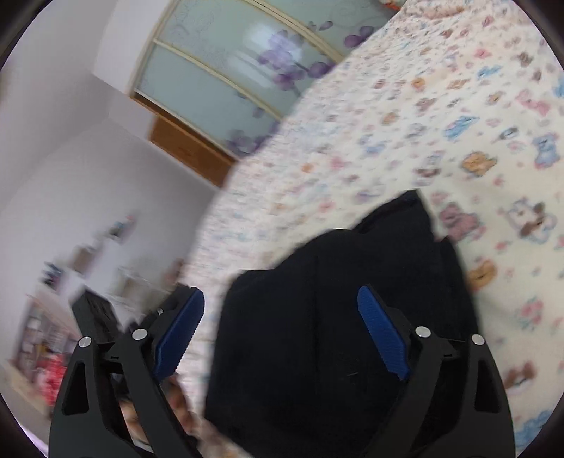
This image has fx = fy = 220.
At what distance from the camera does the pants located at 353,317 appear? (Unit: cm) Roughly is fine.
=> Roughly 16 cm
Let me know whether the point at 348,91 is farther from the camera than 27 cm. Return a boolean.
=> True
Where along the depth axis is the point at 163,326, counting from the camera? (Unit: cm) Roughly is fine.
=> Roughly 7 cm
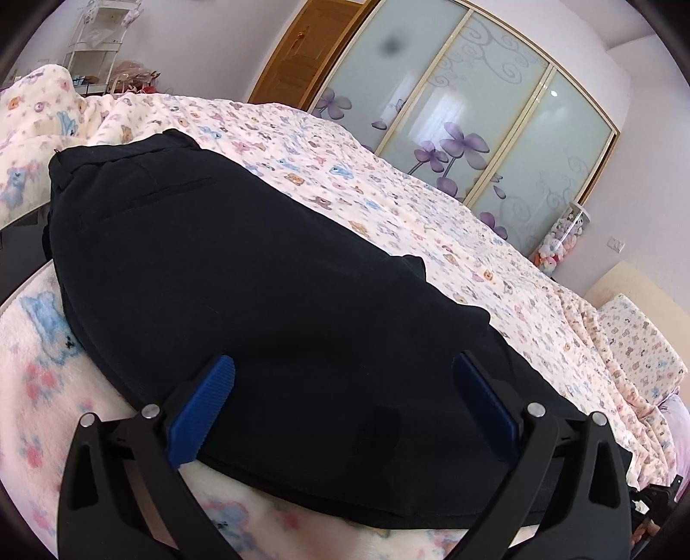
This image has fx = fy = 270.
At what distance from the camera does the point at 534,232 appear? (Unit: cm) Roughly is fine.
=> Roughly 187 cm
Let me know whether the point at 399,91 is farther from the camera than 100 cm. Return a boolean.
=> True
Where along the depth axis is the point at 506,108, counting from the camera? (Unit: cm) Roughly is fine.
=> Roughly 150 cm
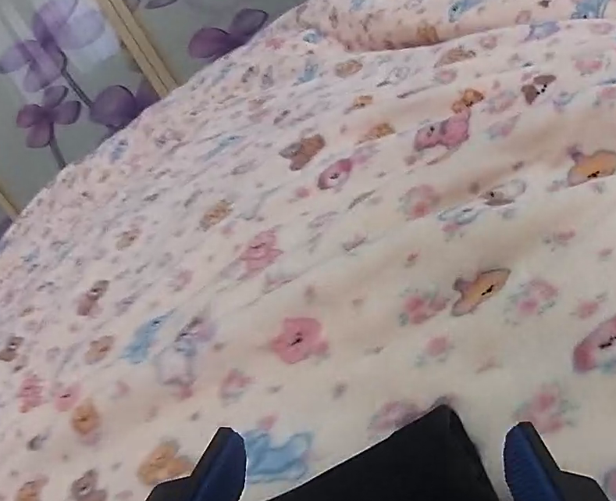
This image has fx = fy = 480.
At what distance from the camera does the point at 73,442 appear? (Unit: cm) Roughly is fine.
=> Roughly 26 cm
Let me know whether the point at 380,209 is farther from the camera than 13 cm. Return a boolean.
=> True
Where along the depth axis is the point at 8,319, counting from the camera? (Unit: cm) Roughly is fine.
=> Roughly 61 cm
